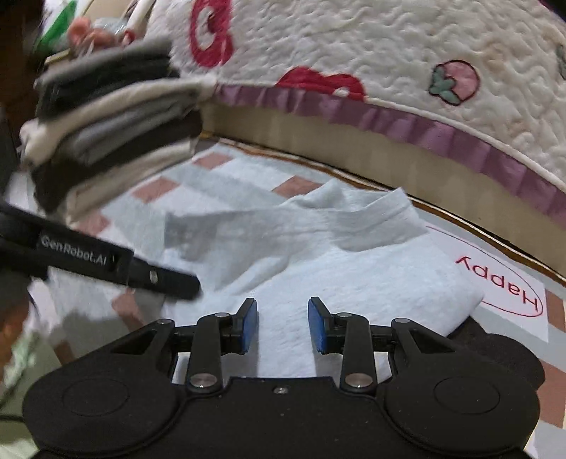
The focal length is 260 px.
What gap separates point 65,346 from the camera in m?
0.176

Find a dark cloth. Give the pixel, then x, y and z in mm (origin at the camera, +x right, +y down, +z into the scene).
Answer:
(495, 339), at (214, 96, 182)

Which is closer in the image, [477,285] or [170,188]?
[477,285]

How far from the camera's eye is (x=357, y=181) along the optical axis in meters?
0.404

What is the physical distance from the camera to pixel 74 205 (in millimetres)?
321

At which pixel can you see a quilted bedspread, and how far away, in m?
(388, 63), 0.279 m

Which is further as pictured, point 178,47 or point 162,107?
point 178,47

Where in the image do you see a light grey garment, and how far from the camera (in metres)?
(319, 261), 0.175 metres

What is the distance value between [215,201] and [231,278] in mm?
220

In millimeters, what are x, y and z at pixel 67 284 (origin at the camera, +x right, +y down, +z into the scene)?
(-255, 49, 236)

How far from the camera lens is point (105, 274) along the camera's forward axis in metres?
0.148

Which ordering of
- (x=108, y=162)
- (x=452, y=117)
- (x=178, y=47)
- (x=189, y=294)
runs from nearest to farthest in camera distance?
(x=189, y=294) < (x=452, y=117) < (x=108, y=162) < (x=178, y=47)

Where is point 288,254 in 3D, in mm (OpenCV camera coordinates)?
(5, 8, 176)

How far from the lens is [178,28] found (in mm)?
464

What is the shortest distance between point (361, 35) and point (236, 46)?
0.253 m

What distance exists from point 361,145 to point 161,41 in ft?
1.349

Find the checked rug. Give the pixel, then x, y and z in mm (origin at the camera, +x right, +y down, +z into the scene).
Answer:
(226, 183), at (-86, -95, 405)

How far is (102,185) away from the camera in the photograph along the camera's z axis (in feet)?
1.169

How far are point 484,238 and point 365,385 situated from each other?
1.211 feet

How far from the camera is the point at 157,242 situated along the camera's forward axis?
0.991ft

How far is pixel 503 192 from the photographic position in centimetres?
26.2
